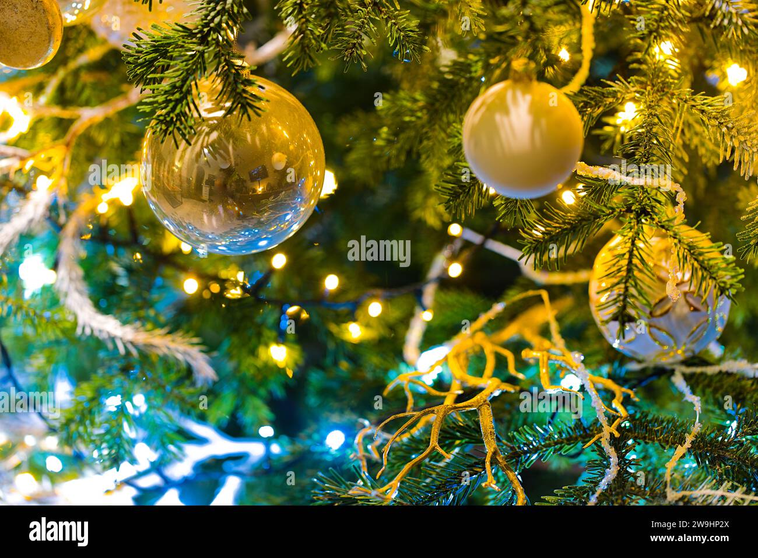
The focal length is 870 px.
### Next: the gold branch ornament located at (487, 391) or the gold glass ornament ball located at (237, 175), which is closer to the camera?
the gold glass ornament ball

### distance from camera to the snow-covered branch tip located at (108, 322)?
52.0 cm

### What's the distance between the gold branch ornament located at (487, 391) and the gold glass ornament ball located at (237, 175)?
15.9 cm

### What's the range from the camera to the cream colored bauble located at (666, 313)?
42.3 cm

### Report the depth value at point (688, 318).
42.4 cm

